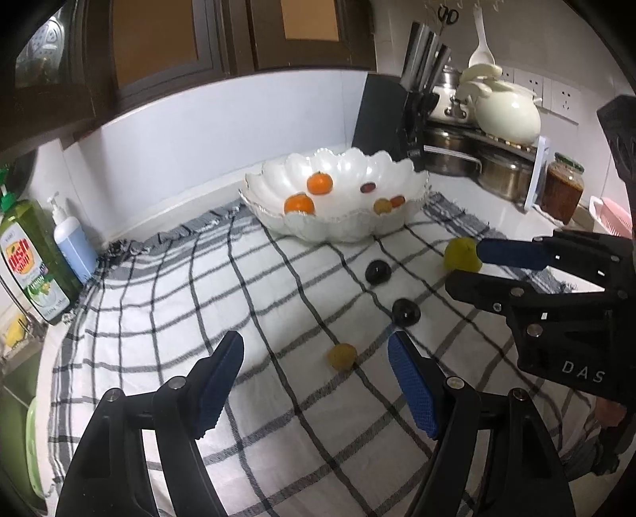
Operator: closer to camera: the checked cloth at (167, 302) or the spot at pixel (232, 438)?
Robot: The spot at pixel (232, 438).
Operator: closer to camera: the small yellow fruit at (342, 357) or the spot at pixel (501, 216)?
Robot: The small yellow fruit at (342, 357).
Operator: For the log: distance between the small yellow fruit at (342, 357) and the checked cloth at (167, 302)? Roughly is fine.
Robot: ~22 centimetres.
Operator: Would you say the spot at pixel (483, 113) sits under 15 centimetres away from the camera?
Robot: Nope.
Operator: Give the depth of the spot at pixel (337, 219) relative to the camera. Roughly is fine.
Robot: ~25 centimetres.
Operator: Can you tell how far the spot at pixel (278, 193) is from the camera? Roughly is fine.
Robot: ~41 centimetres.
